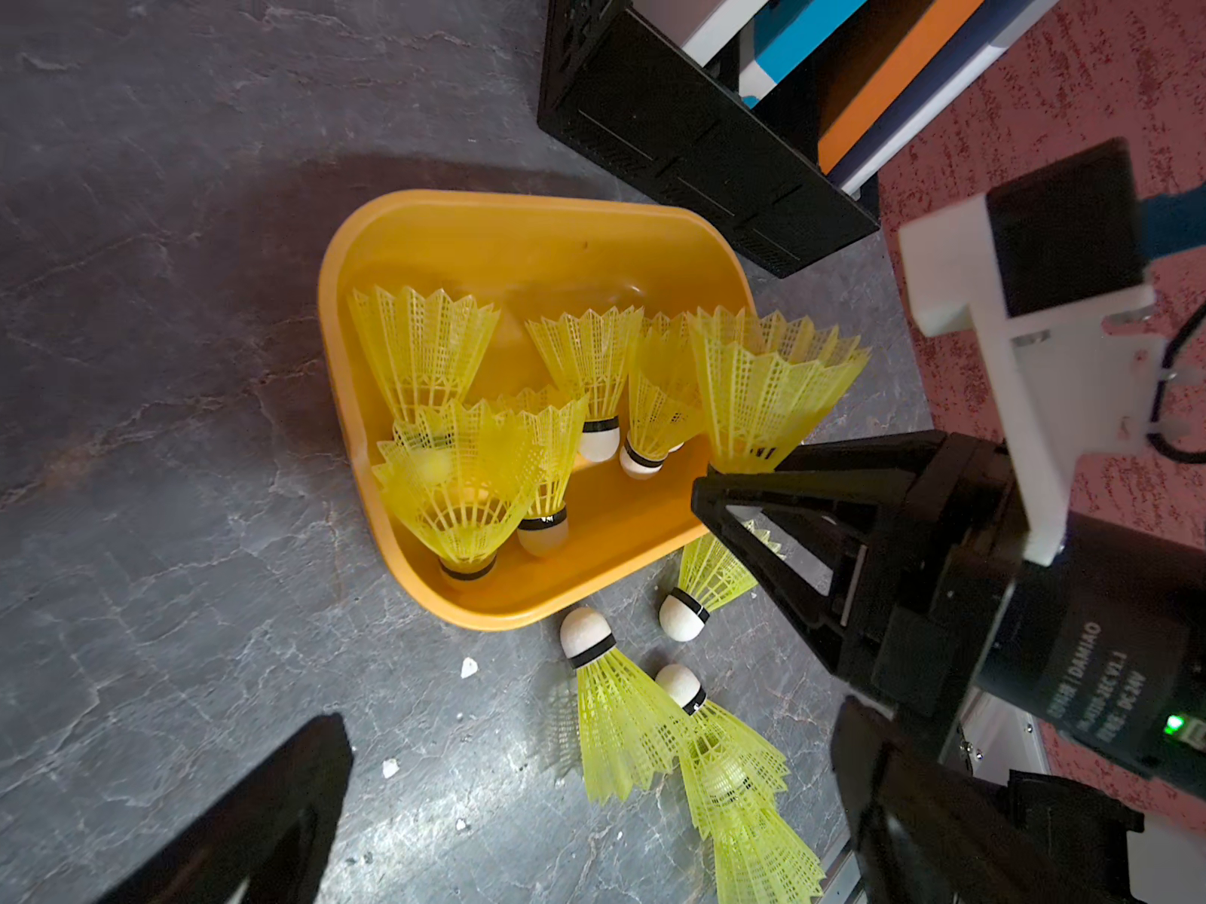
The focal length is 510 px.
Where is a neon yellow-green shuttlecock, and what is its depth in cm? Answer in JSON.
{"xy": [777, 368], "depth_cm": 17.0}
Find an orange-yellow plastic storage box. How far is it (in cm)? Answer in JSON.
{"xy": [541, 255], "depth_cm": 27.2}
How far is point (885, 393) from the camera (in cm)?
54.5
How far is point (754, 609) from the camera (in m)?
0.373
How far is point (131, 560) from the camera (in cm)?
18.3
